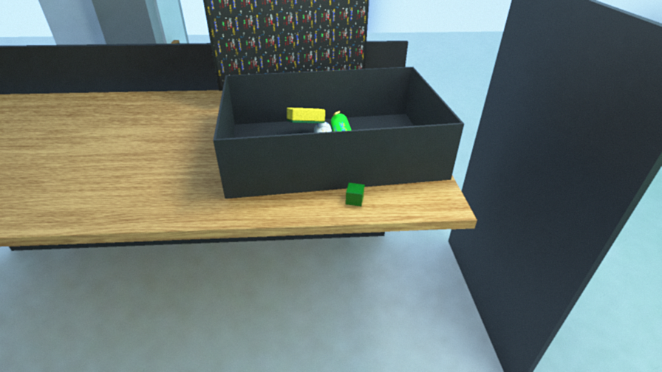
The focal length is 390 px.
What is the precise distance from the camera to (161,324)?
1.708 m

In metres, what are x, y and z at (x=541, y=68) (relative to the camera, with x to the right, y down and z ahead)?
(0.671, -0.375, 1.231)

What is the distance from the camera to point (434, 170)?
3.350ft

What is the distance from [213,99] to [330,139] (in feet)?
2.380

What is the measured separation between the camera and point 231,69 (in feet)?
4.153

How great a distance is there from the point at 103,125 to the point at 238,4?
60.0cm

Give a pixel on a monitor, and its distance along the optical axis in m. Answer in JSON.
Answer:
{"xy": [286, 35], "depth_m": 1.267}

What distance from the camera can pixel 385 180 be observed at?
1018mm

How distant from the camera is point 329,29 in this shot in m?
1.307

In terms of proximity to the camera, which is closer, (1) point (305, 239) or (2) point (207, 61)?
(2) point (207, 61)

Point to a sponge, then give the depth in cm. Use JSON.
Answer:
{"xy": [305, 115], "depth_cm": 113.0}

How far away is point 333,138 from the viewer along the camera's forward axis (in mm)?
919

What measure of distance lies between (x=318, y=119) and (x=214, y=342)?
42.96 inches

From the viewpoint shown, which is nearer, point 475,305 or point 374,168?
point 374,168

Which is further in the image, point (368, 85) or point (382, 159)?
point (368, 85)

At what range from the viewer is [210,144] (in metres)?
1.192

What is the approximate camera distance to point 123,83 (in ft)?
5.097

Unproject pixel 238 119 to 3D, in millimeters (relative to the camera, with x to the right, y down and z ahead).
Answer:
(-306, -221, 1279)

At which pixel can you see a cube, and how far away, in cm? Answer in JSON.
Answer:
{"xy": [355, 194], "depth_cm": 93.7}

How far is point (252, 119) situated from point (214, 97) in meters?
0.277
